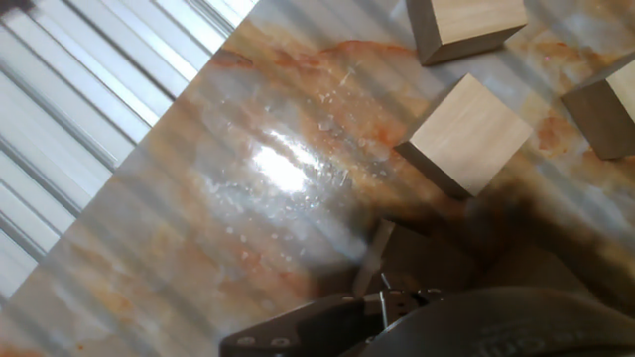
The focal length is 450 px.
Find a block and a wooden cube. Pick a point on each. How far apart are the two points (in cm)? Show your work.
Block: at (461, 28), depth ≈ 30.2 cm
Wooden cube: at (600, 102), depth ≈ 32.1 cm
Gap across the image ≈ 11.5 cm
Depth gap = 32.1 − 30.2 = 1.9 cm
Distance = √(gap across the image² + depth gap²) = √(11.5² + 1.9²) = 11.7 cm
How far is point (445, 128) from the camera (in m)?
0.30
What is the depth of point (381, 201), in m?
0.35
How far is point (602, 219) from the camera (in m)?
0.36
